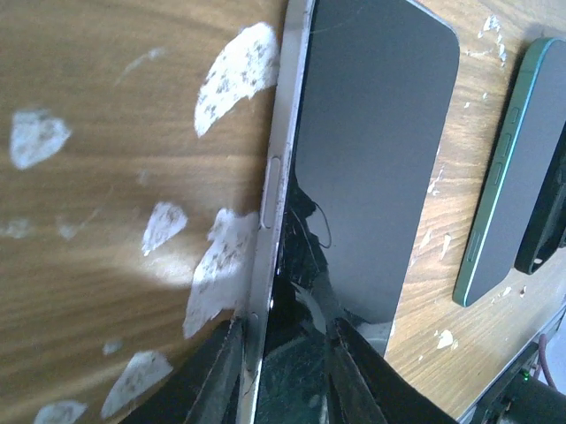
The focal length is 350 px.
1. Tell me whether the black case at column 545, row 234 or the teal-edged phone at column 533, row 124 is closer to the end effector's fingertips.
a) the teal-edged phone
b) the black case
a
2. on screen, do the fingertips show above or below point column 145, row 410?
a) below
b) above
b
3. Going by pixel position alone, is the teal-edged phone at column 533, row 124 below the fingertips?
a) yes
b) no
b
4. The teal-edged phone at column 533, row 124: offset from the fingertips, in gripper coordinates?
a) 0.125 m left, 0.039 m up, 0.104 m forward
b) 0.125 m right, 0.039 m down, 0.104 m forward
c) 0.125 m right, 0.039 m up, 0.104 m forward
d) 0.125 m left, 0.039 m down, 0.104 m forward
c
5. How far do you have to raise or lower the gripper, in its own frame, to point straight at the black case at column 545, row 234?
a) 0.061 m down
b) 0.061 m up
a
